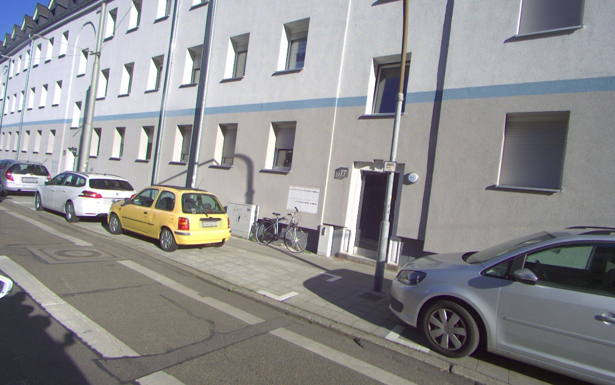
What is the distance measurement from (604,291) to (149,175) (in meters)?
14.6

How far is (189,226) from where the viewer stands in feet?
22.4

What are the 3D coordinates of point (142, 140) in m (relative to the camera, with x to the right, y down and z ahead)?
(-7.62, -2.66, 14.43)

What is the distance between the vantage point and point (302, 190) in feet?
30.4

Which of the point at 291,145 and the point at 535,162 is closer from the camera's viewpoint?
the point at 535,162

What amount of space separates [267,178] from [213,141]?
302cm

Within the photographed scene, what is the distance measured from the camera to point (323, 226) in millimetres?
8751

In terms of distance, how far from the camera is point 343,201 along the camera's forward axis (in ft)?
28.1

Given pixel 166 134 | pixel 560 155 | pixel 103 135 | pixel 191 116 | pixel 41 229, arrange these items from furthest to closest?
pixel 103 135, pixel 166 134, pixel 191 116, pixel 41 229, pixel 560 155

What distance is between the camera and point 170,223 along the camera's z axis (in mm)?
6952

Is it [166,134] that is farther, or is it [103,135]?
[103,135]

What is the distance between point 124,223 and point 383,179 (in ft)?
24.0

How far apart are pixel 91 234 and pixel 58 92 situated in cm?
1846

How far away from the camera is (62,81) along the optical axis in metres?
20.1

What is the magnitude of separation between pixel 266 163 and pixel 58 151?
1751 cm

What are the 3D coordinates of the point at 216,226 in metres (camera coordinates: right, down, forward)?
(-2.20, 0.57, 7.48)

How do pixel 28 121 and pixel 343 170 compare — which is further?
pixel 28 121

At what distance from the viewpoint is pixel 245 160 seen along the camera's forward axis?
34.8 feet

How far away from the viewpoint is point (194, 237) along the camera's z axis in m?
6.91

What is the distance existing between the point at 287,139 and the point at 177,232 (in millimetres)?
4722

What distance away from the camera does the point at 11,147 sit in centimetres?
2577

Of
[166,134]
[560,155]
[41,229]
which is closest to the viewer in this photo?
[560,155]

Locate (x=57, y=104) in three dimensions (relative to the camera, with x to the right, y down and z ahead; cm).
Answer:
(-1667, -617, 2095)
